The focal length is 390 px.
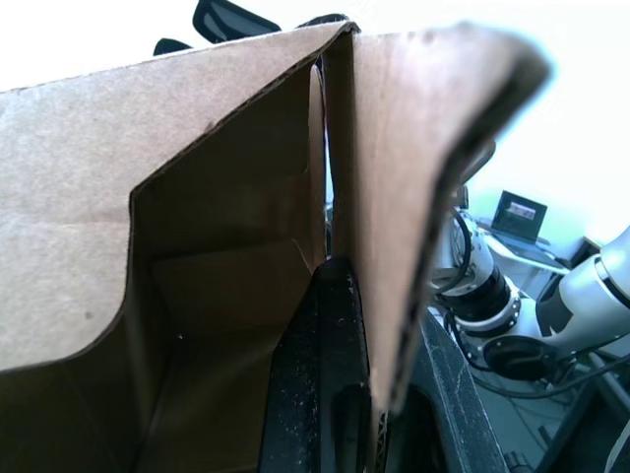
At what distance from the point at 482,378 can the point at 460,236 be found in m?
0.17

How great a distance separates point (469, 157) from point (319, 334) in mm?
39

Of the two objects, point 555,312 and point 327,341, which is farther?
point 555,312

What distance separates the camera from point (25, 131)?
0.06 m

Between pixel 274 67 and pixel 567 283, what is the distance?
0.37 meters

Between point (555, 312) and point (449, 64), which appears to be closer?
point (449, 64)

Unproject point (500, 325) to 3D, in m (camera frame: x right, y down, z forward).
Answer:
(0.176, 0.085, 0.366)

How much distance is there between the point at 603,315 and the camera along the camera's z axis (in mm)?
309

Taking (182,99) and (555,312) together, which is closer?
(182,99)

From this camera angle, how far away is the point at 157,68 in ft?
0.20

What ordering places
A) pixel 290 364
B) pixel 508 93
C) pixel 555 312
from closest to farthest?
pixel 508 93, pixel 290 364, pixel 555 312

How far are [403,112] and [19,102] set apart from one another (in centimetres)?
6.1

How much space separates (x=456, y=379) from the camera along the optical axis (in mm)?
64

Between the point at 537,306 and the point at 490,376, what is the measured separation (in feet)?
0.29

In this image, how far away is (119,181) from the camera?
56mm

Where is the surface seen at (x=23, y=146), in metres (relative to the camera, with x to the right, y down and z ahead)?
(-0.045, -0.014, 0.060)

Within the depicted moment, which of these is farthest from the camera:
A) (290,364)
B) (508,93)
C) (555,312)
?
(555,312)

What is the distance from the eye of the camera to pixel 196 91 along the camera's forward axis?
5.8 cm

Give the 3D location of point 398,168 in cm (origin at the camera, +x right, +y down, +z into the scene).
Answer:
(1.2, -1.0, 5.5)

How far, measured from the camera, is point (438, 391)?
0.06 m

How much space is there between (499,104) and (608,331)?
0.36 meters

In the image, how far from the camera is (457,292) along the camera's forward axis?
0.36m

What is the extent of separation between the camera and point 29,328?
0.173 feet
